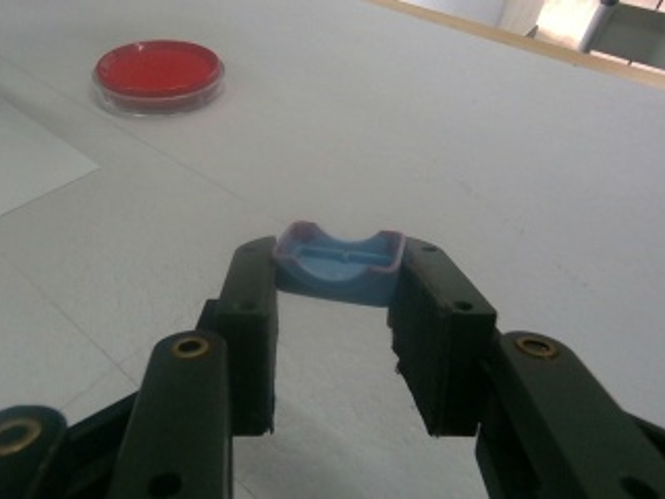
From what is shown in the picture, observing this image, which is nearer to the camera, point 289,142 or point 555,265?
point 555,265

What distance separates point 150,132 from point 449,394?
224 millimetres

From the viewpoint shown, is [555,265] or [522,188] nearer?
[555,265]

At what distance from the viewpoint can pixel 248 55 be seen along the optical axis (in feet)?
1.07

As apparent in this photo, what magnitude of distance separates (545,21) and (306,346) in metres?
2.35

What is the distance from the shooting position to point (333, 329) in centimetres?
16.7

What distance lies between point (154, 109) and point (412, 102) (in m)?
0.16

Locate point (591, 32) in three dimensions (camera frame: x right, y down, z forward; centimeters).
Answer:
(79.5, -67.1, 145.6)

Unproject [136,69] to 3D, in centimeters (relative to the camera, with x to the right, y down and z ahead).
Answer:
(-12.1, -11.1, 26.8)

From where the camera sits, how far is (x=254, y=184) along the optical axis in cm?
22.1

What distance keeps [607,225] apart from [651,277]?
0.03 m

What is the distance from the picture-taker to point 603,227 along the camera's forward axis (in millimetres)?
228

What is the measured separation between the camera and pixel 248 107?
27.3cm

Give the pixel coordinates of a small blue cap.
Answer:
(339, 260)

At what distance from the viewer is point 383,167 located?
243 millimetres

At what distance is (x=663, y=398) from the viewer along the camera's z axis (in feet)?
0.54

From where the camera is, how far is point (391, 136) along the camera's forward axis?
0.875ft

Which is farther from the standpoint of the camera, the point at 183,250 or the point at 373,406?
the point at 183,250
